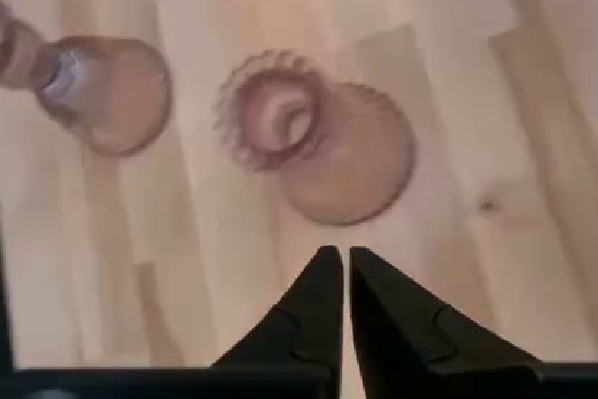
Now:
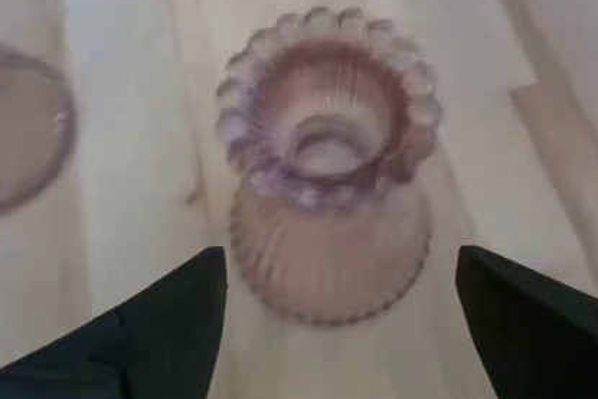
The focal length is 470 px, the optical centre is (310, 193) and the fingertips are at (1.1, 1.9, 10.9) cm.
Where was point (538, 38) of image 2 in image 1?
out of view
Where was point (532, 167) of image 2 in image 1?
[503, 105]
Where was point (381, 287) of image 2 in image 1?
[375, 194]
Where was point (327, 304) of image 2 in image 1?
[345, 207]
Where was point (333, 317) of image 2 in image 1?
[351, 219]
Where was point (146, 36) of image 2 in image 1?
[211, 10]
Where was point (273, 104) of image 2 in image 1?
[252, 112]
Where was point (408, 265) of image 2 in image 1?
[394, 176]
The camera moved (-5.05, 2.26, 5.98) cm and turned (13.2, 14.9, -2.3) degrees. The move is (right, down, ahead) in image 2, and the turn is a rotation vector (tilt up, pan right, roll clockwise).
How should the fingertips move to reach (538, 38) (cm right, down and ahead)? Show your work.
In image 1: out of view, so can't triangulate
Depth ≈ 18.6 cm
Right of the camera = (x - centre x) * depth / focal length = (538 - 310) * 18.6 / 470 = 9.0 cm
Down from the camera = (y - centre y) * depth / focal length = (38 - 193) * 18.6 / 470 = -6.1 cm
From the fingertips = (right, down, depth) - fingertips = (9.0, -6.1, 18.6) - (1.1, 1.9, 10.9) = (7.9, -8.0, 7.7) cm
Between the fingers? no
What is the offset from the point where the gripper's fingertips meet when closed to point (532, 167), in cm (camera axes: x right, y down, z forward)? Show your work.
In image 1: (503, 105)
Lens distortion: small
Corrected for the turn = (503, 105) rotated by (-13.2, -14.9, 2.3) degrees = (370, 222)
Shift in x = 370 - 532 = -162 px
Pixels from centre = 370 - 310 = 60 px
Depth = (focal length * move right - pixels from centre * move ahead) / shift = (470 * (-5.05) - 60 * 5.98) / (-162) = (-2373.5 - 358.8) / (-162) = -2732.3 / (-162) = 16.9 cm
Right of the camera = (x - centre x) * depth / focal length = (532 - 310) * 16.9 / 470 = 8.0 cm
Down from the camera = (y - centre y) * depth / focal length = (167 - 193) * 16.9 / 470 = -0.9 cm
From the fingertips = (right, down, depth) - fingertips = (8.0, -0.9, 16.9) - (1.1, 1.9, 10.9) = (6.9, -2.8, 6.0) cm
Between the fingers? no
